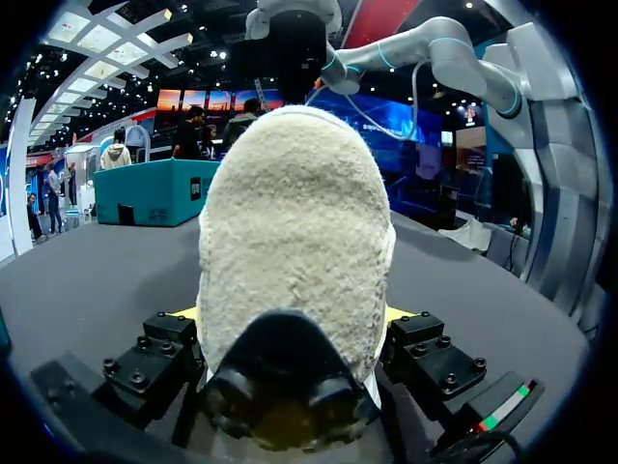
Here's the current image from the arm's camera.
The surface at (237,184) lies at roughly 6.2 cm from the camera.
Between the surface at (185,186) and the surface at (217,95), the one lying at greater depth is the surface at (217,95).
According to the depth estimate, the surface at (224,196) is 6.2 cm from the camera.
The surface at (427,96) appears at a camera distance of 355.8 cm.
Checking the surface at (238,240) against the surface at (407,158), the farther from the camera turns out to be the surface at (407,158).
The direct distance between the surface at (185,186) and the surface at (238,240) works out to 42.5 cm.
